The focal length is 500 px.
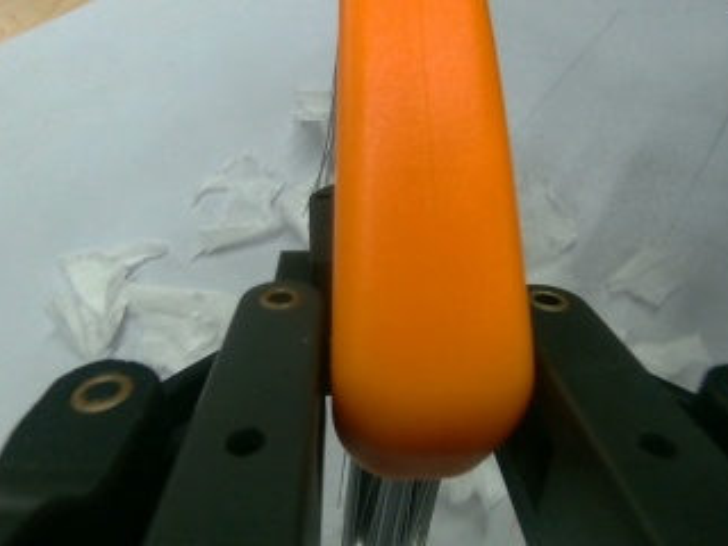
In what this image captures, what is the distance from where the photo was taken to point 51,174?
245 mm

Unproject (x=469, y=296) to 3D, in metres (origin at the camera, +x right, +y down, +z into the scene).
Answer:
(0.015, 0.003, 0.072)

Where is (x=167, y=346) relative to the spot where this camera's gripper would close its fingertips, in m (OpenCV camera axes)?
(-0.081, 0.034, 0.087)

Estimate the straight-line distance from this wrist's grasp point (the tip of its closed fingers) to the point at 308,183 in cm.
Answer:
14.7

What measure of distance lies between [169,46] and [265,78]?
0.234ft

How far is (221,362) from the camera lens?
69 millimetres

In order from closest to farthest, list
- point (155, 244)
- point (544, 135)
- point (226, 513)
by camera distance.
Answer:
point (226, 513), point (155, 244), point (544, 135)

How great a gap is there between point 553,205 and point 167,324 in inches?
7.39

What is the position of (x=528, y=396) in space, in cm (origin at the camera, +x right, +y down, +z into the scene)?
(2.3, 1.7, 7.0)

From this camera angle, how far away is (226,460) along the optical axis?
0.053 metres

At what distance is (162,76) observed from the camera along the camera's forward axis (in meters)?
0.293

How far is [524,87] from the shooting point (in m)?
0.300

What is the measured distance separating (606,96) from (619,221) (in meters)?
0.101

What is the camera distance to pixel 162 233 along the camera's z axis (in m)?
0.227

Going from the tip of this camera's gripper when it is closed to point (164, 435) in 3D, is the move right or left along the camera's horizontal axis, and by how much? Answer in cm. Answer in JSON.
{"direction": "left", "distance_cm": 2.9}

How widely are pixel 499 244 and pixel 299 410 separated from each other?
1.50 inches

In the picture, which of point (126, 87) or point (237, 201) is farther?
point (126, 87)

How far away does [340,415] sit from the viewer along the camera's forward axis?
7.1cm

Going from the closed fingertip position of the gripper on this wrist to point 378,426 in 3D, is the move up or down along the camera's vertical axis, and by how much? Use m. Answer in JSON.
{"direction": "down", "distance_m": 0.026}

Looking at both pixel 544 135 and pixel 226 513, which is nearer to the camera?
pixel 226 513

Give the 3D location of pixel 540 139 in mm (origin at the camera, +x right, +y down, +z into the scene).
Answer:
(97, -73, 274)

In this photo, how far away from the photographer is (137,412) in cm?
6.0

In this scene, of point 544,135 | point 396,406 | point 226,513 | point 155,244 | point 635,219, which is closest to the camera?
point 226,513

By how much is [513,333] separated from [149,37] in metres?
0.334

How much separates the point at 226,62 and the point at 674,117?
0.269 meters

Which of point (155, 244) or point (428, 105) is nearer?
point (428, 105)

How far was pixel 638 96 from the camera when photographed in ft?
0.980
